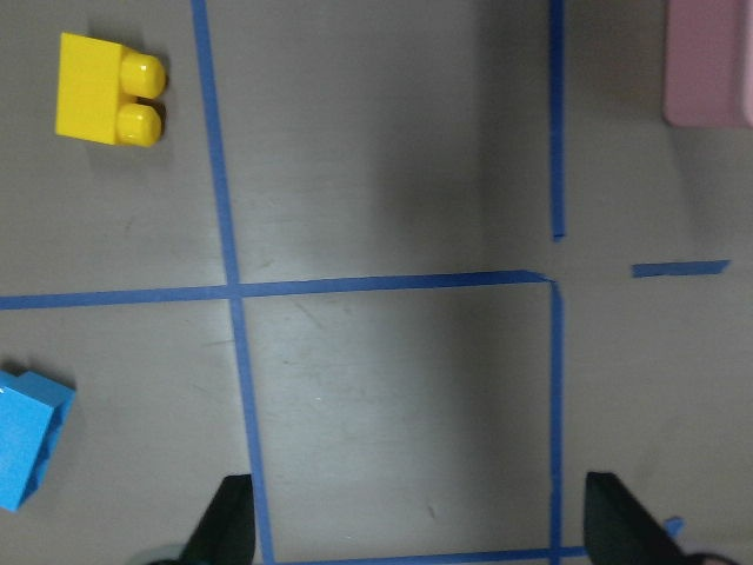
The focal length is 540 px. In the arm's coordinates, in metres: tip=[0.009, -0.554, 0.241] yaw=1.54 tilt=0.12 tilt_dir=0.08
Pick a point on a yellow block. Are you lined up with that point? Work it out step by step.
Yellow block: at (102, 81)
Spot straight below the gripper: (391, 283)
Gap right in the picture ≈ -0.186 m
Gap up in the picture ≈ 0.141 m
Picture right, in the arm's axes = (cos(yaw), sin(yaw)) = (cos(1.54), sin(1.54)) = (0.031, 1.000)
Picture up, in the arm's axes = (-sin(yaw), cos(yaw)) = (-1.000, 0.031)
Move = gap right × picture right + gap up × picture up = -0.186 × (0.031, 1.000) + 0.141 × (-1.000, 0.031) = (-0.147, -0.182) m
Target = tip + move = (0.009, -0.554) + (-0.147, -0.182) = (-0.138, -0.736) m
Length of the move = √((-0.147)² + (-0.182)²) = 0.234 m
Lined up (within 0.02 m)? 0.234 ≥ 0.02, so no
